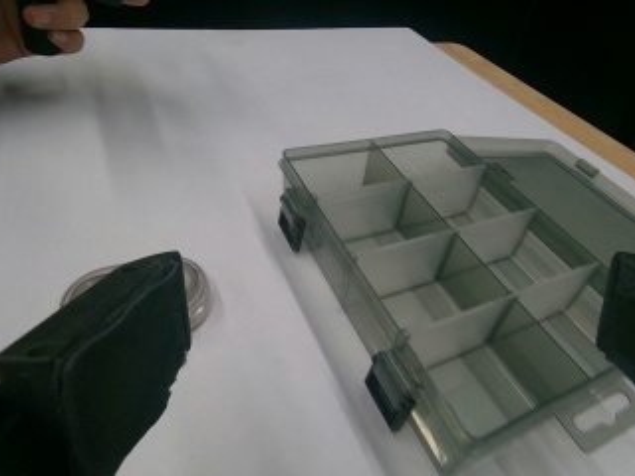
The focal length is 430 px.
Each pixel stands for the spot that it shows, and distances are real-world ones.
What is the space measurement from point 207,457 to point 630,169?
46.1cm

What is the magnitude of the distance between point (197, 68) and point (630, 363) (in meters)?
0.46

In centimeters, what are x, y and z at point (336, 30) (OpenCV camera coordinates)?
(2.7, -28.0, 58.0)

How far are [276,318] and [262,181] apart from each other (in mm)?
123

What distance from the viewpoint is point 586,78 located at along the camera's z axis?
50.37 inches

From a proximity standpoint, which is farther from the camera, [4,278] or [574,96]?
[574,96]

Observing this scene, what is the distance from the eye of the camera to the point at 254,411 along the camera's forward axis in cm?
19.2

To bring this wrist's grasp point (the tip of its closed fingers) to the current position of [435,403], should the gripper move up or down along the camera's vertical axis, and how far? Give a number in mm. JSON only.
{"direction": "down", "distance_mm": 56}

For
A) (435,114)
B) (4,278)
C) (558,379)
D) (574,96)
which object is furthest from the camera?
(574,96)

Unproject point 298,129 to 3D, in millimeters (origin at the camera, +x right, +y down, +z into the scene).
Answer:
(-15, -94, 378)

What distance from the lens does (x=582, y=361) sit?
0.22 meters

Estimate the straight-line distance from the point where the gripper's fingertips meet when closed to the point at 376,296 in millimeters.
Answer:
82

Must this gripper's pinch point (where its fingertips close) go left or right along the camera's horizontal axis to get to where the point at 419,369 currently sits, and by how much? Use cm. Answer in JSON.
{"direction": "right", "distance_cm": 2.1}

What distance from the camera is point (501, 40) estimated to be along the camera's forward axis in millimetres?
1283

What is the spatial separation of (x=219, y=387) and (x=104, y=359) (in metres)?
0.14

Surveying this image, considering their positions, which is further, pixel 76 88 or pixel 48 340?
pixel 76 88

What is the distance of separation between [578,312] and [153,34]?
505 mm

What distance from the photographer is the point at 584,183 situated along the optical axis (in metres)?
0.34

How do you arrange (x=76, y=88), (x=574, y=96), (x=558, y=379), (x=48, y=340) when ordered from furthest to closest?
(x=574, y=96) > (x=76, y=88) > (x=558, y=379) > (x=48, y=340)

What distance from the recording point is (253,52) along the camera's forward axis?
49.6cm

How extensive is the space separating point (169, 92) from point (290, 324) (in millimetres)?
278

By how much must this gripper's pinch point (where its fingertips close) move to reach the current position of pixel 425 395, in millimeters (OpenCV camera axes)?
(23, 54, 52)

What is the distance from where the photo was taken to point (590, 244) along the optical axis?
0.953 ft

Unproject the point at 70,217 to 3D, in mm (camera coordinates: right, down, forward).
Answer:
(-148, -13, 274)

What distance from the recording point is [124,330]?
68 millimetres

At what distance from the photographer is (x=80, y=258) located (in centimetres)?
24.9
